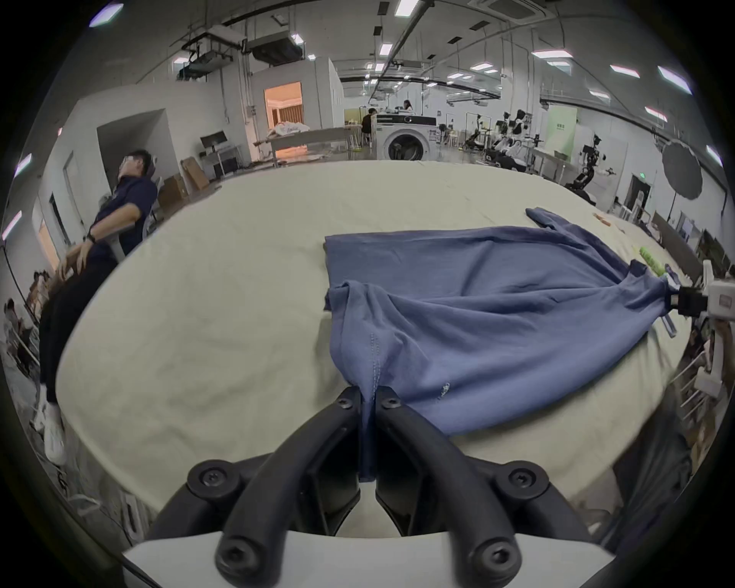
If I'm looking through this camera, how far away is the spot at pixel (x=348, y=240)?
0.309 metres
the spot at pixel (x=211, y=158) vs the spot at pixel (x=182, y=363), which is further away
the spot at pixel (x=211, y=158)
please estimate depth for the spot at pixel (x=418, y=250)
0.291 metres
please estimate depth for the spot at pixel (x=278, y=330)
0.208 metres
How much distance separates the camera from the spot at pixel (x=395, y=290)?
0.212 metres
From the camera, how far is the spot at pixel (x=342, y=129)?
1.587 metres
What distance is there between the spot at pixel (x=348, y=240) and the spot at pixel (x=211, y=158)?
6.353 metres
